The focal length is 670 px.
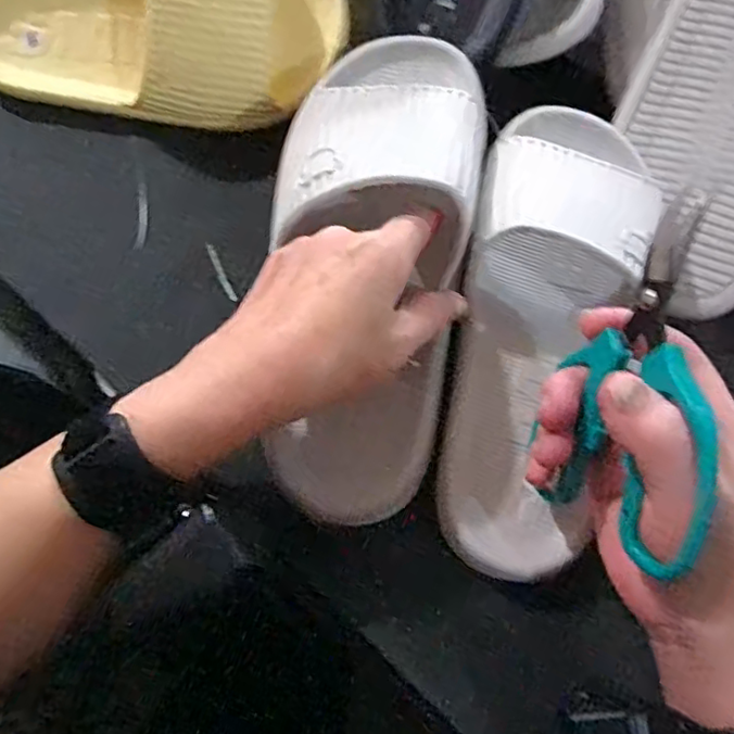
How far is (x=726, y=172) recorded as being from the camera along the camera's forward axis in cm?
38.9

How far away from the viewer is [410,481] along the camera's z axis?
34.1cm

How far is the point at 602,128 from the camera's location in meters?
0.397

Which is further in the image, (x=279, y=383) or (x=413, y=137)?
(x=413, y=137)

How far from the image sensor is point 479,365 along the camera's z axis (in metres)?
0.352

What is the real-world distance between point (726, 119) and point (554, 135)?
3.95 inches

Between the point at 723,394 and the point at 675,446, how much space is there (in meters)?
0.053

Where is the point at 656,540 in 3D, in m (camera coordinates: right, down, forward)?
(0.106, 0.064, 0.246)

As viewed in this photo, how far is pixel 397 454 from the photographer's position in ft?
1.120

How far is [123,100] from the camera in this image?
1.460ft

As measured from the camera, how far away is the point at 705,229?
1.291 ft

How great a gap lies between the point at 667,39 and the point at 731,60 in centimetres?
3.9

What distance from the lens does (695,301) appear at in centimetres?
39.5

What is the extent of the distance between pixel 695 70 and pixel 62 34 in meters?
0.403

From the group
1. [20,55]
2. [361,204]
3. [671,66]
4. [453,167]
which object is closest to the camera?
[453,167]

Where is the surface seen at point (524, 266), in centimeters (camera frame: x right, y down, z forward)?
(8.2, -5.2, 34.9)

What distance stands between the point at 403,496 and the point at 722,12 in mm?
339

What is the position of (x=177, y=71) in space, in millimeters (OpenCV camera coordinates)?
(-117, -183, 414)

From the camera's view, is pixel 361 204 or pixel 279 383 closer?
pixel 279 383

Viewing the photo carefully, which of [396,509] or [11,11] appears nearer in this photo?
[396,509]

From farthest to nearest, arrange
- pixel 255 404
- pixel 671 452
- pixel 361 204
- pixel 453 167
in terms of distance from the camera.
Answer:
pixel 361 204, pixel 453 167, pixel 255 404, pixel 671 452

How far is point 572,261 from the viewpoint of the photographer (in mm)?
345

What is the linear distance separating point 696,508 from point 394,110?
9.38 inches
